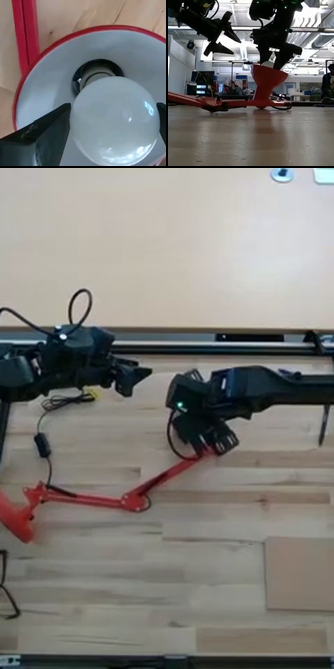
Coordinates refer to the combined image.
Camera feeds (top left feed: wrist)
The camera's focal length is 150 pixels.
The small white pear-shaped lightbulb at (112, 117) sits 0.021 metres from the gripper's fingertips.
